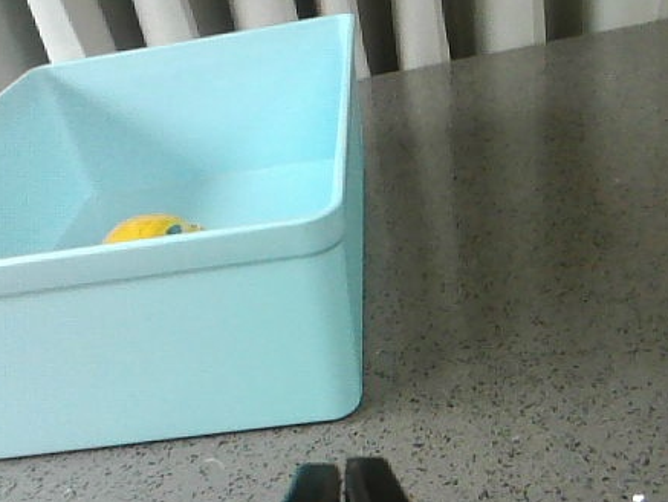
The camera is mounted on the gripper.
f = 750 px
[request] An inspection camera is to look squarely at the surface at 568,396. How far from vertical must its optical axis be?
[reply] 0°.
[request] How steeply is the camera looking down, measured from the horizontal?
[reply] 28°.
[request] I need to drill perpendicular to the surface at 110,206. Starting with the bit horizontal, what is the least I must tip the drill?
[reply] 88°.
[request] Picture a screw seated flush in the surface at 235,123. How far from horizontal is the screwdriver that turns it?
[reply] 1°.
